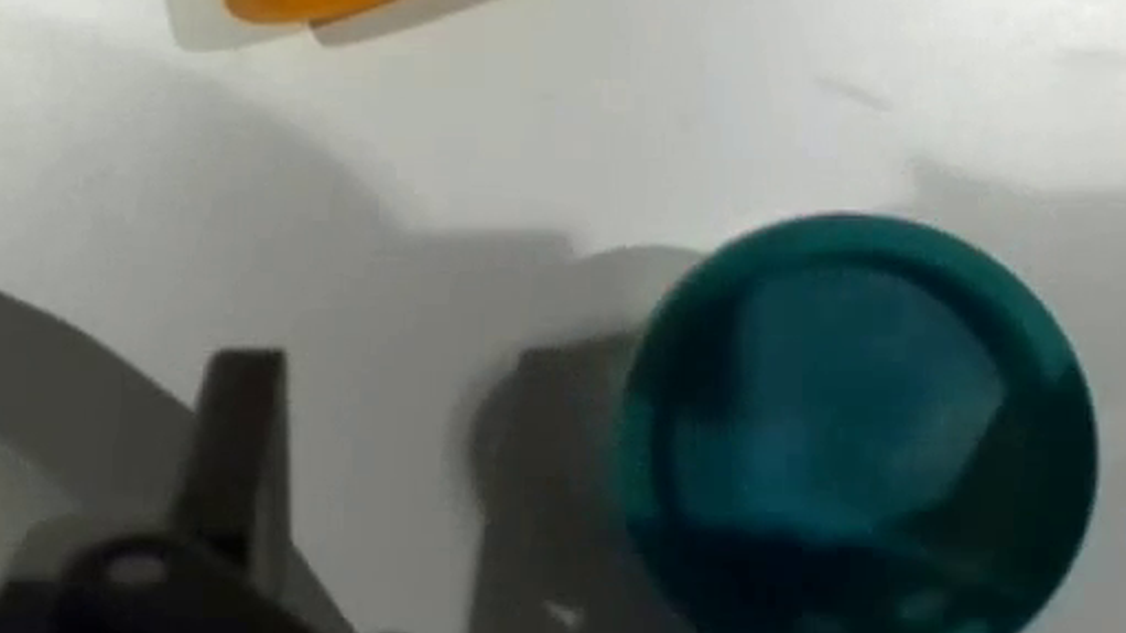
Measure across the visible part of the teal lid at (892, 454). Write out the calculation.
Actual size: about 5.2 cm
Opposite edges: (613, 454), (1096, 454)
Size in pixels = 1096 - 613 = 483 px
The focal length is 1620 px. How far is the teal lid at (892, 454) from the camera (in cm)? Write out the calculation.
Distance from the camera = focal length * actual size / size in pixels = 1620 * 5.2 / 483 = 17.4 cm
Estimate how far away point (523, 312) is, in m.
0.227
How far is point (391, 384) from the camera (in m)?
0.229
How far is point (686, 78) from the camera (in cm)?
22.5
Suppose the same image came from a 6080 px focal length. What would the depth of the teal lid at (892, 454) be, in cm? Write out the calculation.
Distance from the camera = focal length * actual size / size in pixels = 6080 * 5.2 / 483 = 65.5 cm
